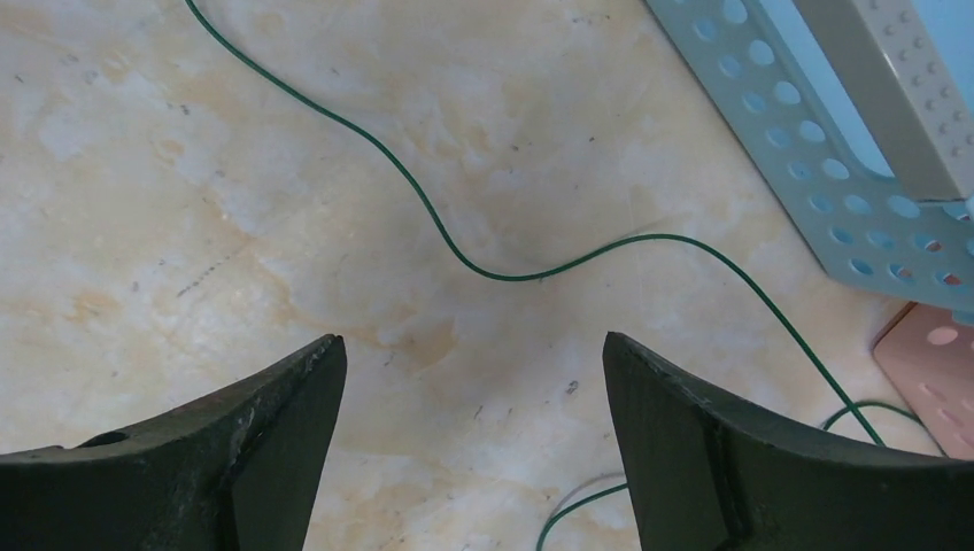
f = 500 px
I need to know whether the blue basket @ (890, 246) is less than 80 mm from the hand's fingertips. no
